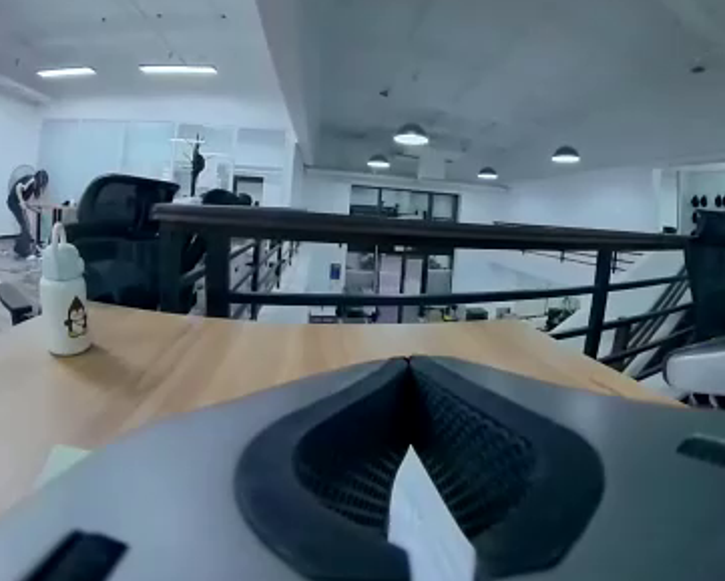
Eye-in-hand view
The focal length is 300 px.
Question: Which one's further back, the surface at [242, 384] or the surface at [151, 147]?
Answer: the surface at [151, 147]

Question: Which one's further back, the surface at [246, 47] or the surface at [613, 17]?
Answer: the surface at [246, 47]

Question: Which one's further back, the surface at [246, 77] or the surface at [565, 382]?
Answer: the surface at [246, 77]

Question: Tell me the distance from the camera to the surface at [223, 61]. Round it.
Answer: approx. 3.6 m

